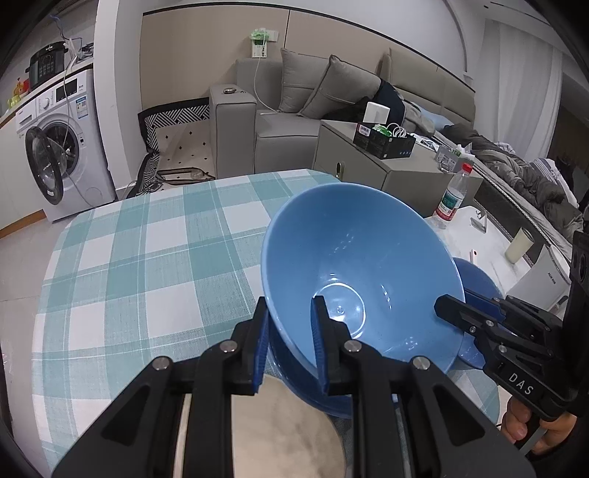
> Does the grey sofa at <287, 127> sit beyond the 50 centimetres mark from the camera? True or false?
true
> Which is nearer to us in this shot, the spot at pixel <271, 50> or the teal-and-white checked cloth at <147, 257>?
the teal-and-white checked cloth at <147, 257>
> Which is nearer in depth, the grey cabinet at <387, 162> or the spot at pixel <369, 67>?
the grey cabinet at <387, 162>
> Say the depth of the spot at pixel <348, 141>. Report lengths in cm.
67.9 centimetres
